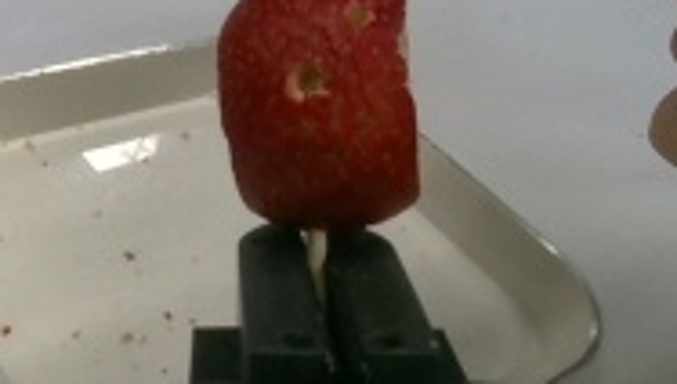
From the viewpoint of this photo, the tray @ (x=1, y=143) is 21.3 centimeters away.
The distance from the tray @ (x=1, y=143) to the surface at (x=179, y=81) is 6.2 centimeters.
From the look of it, the surface at (x=320, y=34) is 8.7 centimeters from the camera.
Checking the surface at (x=157, y=266) against the surface at (x=338, y=172), the farther from the camera turns out to be the surface at (x=157, y=266).
The 3D distance between the surface at (x=345, y=150) and the surface at (x=671, y=23) comes to 40.4 centimeters.
In this image, the depth of the surface at (x=349, y=277) is roughly 9.0 centimeters.
The surface at (x=345, y=150) sits 8.8 centimeters from the camera.
Seen from the camera, the surface at (x=179, y=81) lies at a depth of 25.1 centimeters.
